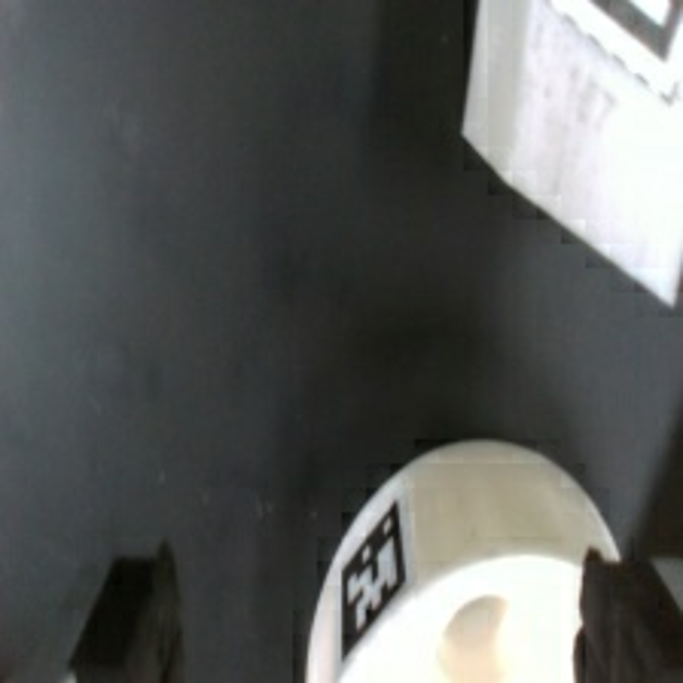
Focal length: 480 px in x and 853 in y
the depth at point (275, 635) in mm? Reply in plain English. From where the picture was taken, point (275, 635) is about 148mm away.
Along the viewing direction, how far away is point (239, 278) in mm? Reply in plain English. The estimated depth of point (239, 278) from the camera is 125mm.
From the viewpoint of this shot, is point (650, 382) under 250mm away? Reply YES or NO. YES
Depth check: which is nearer the camera, point (187, 629) or point (306, 196)? Reply in plain English. Checking point (187, 629) against point (306, 196), the one with less depth is point (306, 196).
Less than 300mm between the lens and point (562, 596)? Reply YES or NO. YES
Now find how far point (13, 367) is from point (562, 596). Report lengths in mm. Reply in plain English. As the crow flies, point (562, 596) to point (13, 367) is 145mm.
How far is point (187, 629) located from point (239, 278) in mm? Reply in plain English. A straight line from point (187, 629) to point (239, 278) would be 66mm long.
